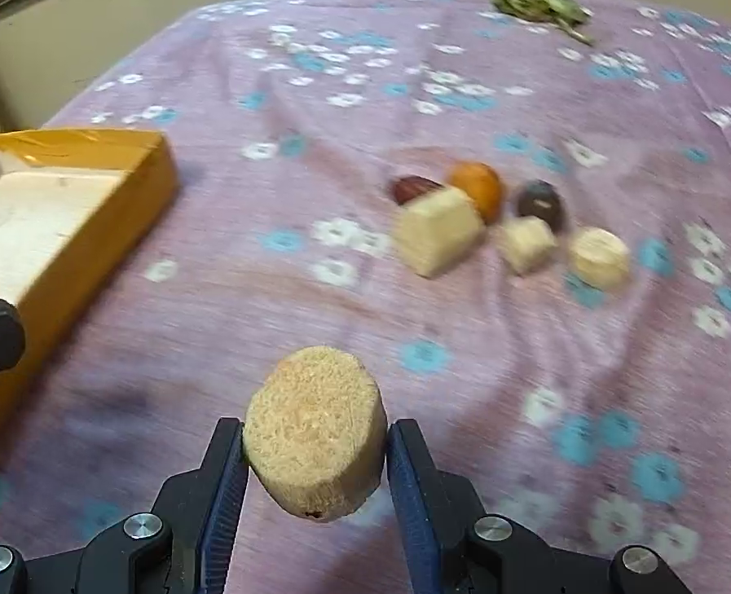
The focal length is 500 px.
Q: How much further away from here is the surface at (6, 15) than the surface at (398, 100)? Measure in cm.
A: 90.1 centimeters
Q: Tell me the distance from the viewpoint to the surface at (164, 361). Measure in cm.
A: 22.0 centimeters
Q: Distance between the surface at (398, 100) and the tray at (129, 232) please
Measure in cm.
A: 21.6 centimeters
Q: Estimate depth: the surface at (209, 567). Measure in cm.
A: 7.0 centimeters
